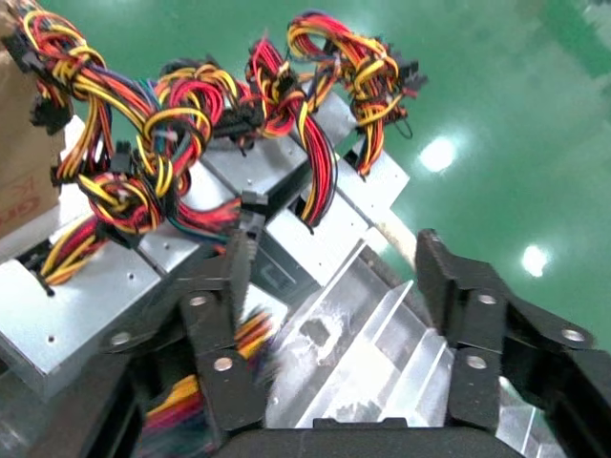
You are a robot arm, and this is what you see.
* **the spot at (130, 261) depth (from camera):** 25.7 centimeters
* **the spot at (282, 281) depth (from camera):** 33.3 centimeters
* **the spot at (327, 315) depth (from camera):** 46.7 centimeters
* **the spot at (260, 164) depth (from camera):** 32.8 centimeters
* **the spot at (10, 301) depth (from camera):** 22.0 centimeters
